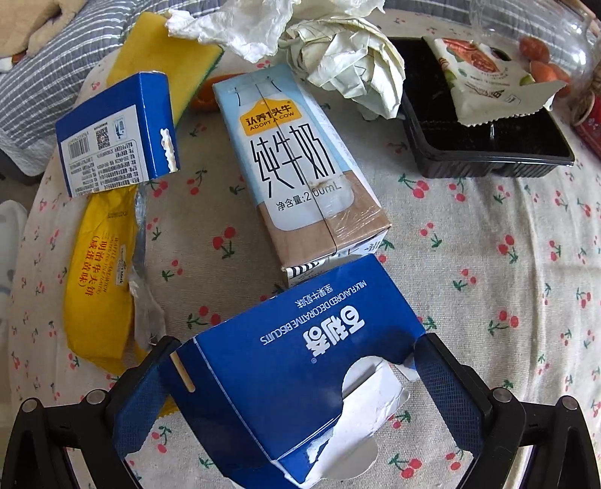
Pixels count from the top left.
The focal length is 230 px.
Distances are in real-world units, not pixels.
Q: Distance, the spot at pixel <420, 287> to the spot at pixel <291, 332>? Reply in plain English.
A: Around 71 mm.
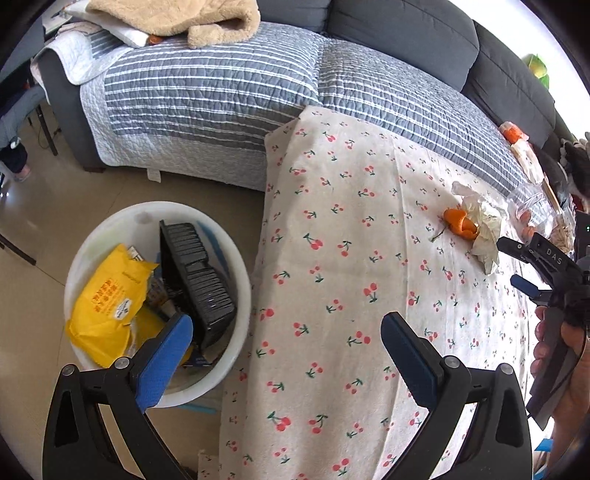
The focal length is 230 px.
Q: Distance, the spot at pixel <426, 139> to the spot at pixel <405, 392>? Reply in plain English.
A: Around 382 mm.
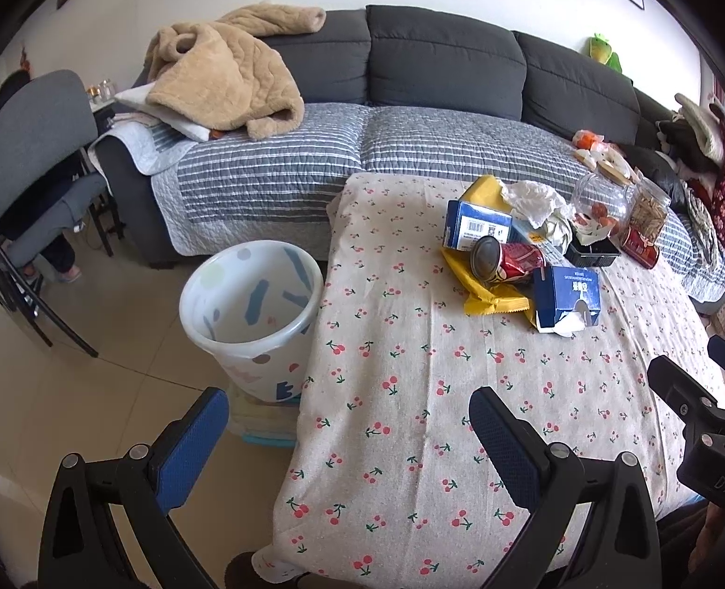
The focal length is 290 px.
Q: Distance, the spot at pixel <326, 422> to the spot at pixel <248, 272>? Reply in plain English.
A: Around 280 mm.
